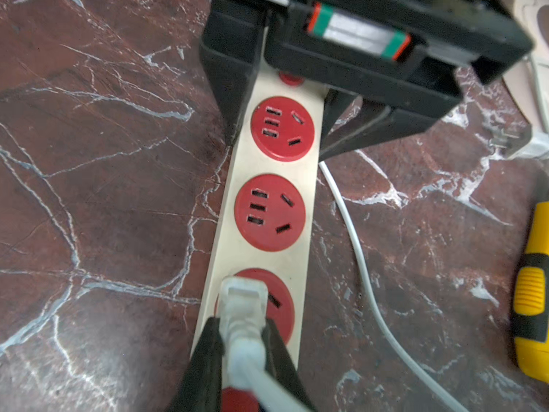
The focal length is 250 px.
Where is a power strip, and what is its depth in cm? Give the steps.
Location: (236, 257)
Opposite edges: (221, 204), (312, 216)
Apparent size = √((312 − 221)² + (216 − 204)²) = 92 px
Actual size ≈ 4.6 cm
Distance = focal length × actual size ÷ apparent size = 250 × 4.6 ÷ 92 = 12.5 cm
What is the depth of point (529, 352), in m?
0.165
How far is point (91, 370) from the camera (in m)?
0.119
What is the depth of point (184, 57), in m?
0.171
